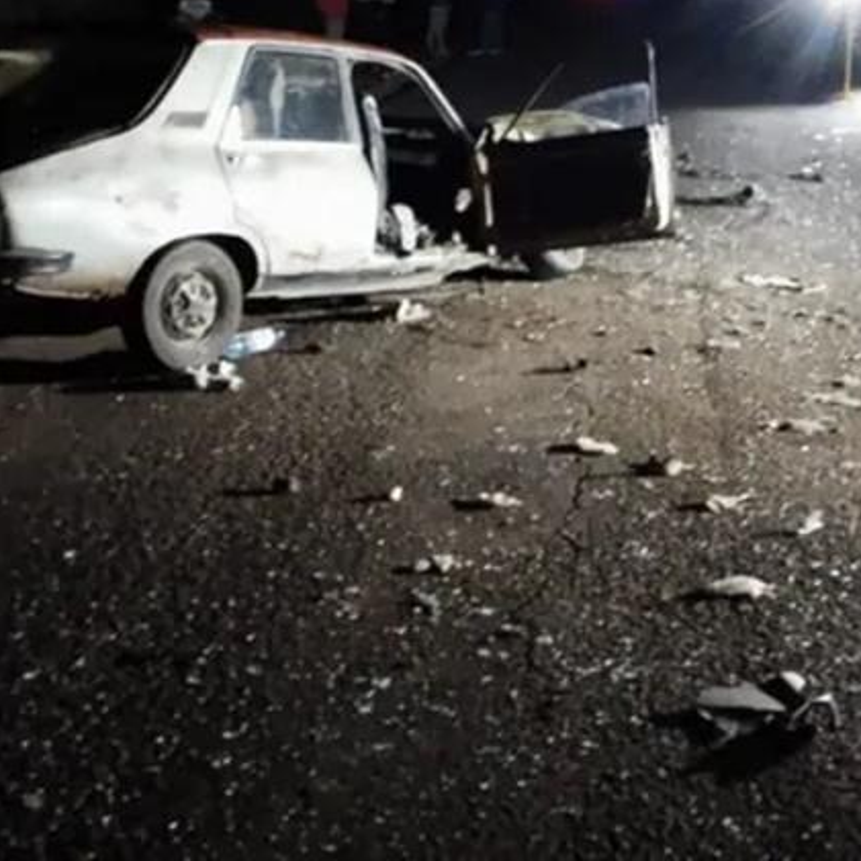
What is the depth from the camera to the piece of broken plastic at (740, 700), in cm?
440.6
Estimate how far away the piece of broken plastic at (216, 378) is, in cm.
752.7
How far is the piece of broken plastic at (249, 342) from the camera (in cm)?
835.9
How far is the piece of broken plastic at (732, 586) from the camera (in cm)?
520.3
